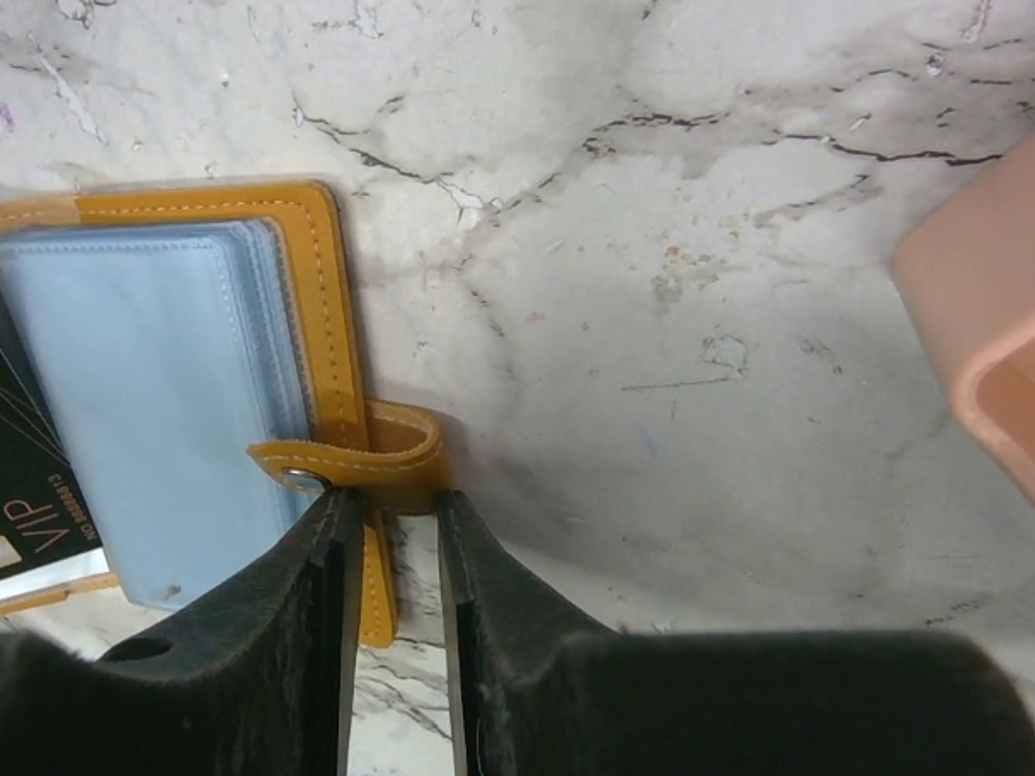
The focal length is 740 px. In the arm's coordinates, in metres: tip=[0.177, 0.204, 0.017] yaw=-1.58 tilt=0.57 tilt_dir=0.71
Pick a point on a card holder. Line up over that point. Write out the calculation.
Card holder: at (373, 450)
Where the gripper would land: (398, 506)
Offset right in the image ≈ -0.007 m
Offset up in the image ≈ 0.010 m
Image right, in the arm's axes = (cos(yaw), sin(yaw)) = (cos(-1.58), sin(-1.58)) = (-0.009, -1.000)
Image up, in the arm's axes = (-sin(yaw), cos(yaw)) = (1.000, -0.009)
Move = offset right × image right + offset up × image up = -0.007 × (-0.009, -1.000) + 0.010 × (1.000, -0.009) = (0.010, 0.007) m
New position = tip + move = (0.177, 0.204) + (0.010, 0.007) = (0.187, 0.211) m
Distance to move = √(0.010² + 0.007²) = 0.012 m
Lined up to begin with (within 0.02 m)? 0.012 < 0.02, so yes
